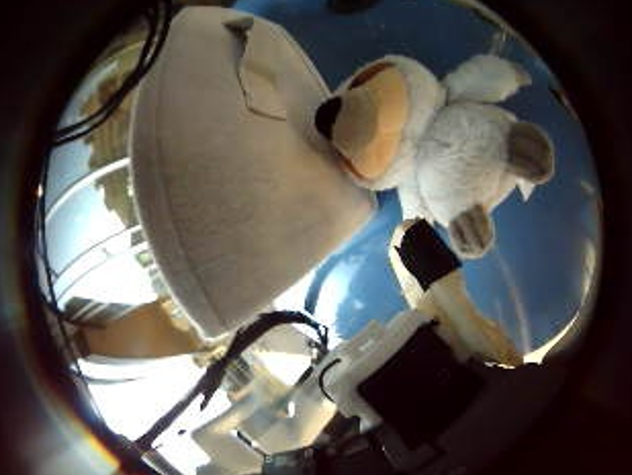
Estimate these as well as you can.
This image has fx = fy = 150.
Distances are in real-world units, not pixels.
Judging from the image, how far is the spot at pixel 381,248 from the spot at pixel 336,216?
About 91 millimeters
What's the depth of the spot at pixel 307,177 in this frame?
About 81 millimeters
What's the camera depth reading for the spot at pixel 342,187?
About 105 millimeters
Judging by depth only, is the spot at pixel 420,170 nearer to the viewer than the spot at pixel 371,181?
Yes
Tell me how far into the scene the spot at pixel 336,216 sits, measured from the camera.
About 96 millimeters
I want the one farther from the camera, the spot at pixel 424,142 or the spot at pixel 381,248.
The spot at pixel 381,248
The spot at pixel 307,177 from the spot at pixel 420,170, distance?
About 60 millimeters
